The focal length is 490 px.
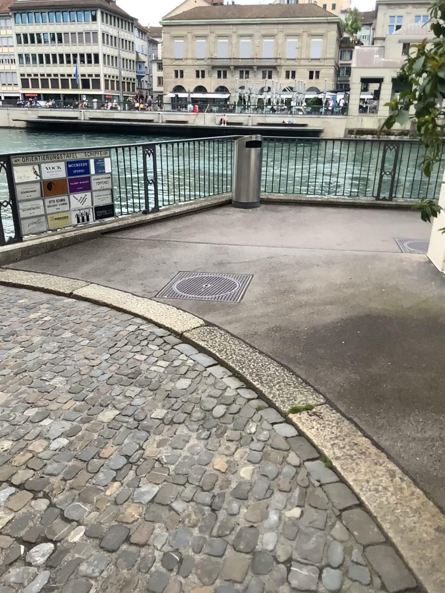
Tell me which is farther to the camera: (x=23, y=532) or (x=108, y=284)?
(x=108, y=284)

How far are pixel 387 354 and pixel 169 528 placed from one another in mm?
2016

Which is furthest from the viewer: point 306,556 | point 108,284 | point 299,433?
point 108,284

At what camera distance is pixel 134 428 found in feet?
8.71

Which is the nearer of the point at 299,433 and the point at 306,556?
the point at 306,556

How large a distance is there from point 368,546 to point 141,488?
0.98 m

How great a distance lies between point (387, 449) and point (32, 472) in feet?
5.64

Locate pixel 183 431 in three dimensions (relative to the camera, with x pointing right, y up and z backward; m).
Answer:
(-0.21, -0.76, -2.64)

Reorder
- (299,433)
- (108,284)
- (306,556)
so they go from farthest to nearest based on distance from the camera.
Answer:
(108,284)
(299,433)
(306,556)

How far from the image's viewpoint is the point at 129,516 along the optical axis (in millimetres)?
2053

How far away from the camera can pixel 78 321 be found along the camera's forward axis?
412 cm

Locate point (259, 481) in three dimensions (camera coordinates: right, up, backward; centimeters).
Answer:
(17, -88, -225)

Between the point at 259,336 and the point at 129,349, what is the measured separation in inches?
38.4

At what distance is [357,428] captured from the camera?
2627 millimetres

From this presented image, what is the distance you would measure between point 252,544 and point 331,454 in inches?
27.6

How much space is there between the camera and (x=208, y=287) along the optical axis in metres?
4.72

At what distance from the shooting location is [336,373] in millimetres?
3178

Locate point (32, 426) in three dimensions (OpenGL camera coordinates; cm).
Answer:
(-102, -74, -266)

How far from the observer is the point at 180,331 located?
12.8ft

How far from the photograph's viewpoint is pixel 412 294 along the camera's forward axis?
175 inches

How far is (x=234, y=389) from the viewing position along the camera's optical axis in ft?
10.0

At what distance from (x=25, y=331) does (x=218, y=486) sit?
92.7 inches
